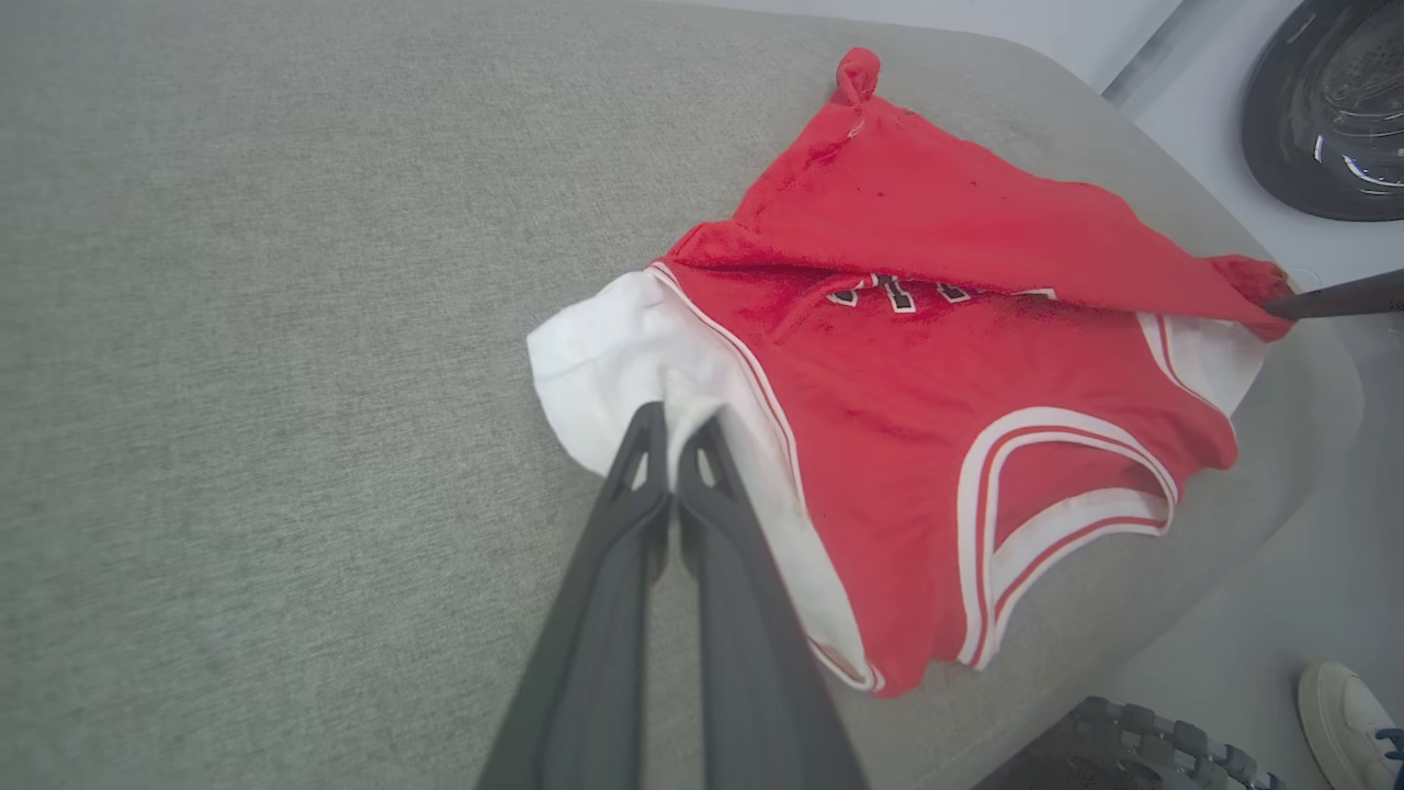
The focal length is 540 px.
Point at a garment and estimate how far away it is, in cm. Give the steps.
Position in the image: (972, 354)
Edges: (761, 177), (1085, 543)
Size in the image = sqrt((1085 - 761)^2 + (543 - 177)^2) = 489 px
Real size ≈ 23.1 cm
Depth = focal length * real size / size in the image = 540 * 23.1 / 489 = 25.5 cm
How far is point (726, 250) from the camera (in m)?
0.238
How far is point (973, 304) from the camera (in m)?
0.281
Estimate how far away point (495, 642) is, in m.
0.160
